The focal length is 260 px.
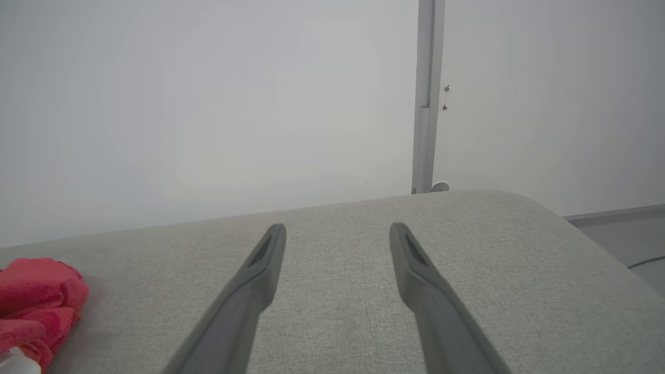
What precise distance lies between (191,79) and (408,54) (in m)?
0.400

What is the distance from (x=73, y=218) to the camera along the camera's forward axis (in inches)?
21.82

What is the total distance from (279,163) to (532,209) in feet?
1.472

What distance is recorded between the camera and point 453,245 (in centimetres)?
30.3

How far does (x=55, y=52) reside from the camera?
0.419 m

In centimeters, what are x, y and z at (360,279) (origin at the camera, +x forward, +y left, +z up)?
(26.6, -3.0, -9.6)

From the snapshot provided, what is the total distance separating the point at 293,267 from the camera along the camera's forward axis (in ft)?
0.948

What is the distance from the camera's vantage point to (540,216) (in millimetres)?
351

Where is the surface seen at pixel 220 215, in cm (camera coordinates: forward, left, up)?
(58.2, 25.1, -6.6)

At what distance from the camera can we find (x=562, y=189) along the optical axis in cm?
66.7

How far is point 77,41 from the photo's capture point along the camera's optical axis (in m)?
0.416

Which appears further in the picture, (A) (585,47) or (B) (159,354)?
(A) (585,47)

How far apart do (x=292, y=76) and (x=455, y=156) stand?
16.06 inches

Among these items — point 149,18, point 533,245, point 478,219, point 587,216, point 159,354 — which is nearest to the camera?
point 159,354

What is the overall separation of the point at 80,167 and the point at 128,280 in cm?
37.2

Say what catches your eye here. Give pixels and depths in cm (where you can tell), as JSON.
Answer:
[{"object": "garment", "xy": [36, 295]}, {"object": "upright pole", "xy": [429, 94], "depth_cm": 53.3}]

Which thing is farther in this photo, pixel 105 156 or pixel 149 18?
pixel 105 156

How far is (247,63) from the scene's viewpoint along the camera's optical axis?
0.460 metres
